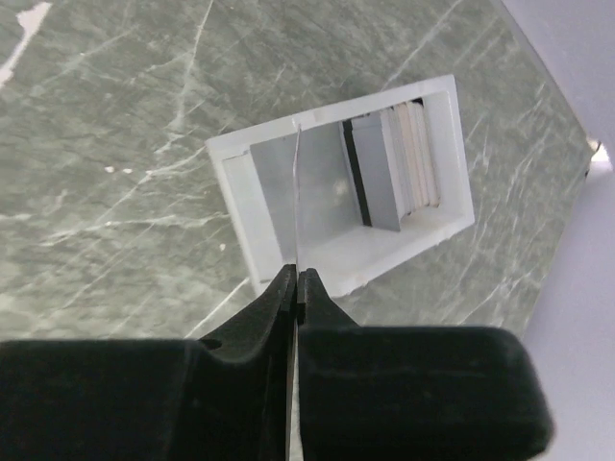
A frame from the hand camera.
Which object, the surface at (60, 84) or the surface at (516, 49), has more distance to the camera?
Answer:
the surface at (516, 49)
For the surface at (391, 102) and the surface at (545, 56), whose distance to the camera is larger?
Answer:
the surface at (545, 56)
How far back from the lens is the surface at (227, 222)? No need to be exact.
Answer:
around 29 centimeters
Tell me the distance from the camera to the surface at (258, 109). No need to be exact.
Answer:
around 29 centimeters
